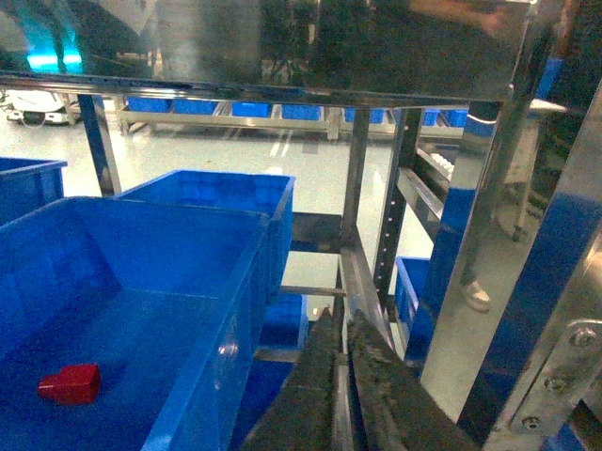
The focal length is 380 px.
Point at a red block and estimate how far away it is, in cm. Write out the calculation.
Position in the image: (71, 383)
Endpoints: (67, 366), (70, 405)
Size in pixels = sqrt((70 - 67)^2 + (405 - 366)^2) = 39 px
Actual size ≈ 4.4 cm
Distance from the camera = focal length * actual size / size in pixels = 380 * 4.4 / 39 = 42.9 cm
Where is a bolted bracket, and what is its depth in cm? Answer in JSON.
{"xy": [564, 367], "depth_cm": 26.8}
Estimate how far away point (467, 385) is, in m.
0.248
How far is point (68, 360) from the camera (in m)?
0.499
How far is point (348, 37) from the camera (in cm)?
13.5
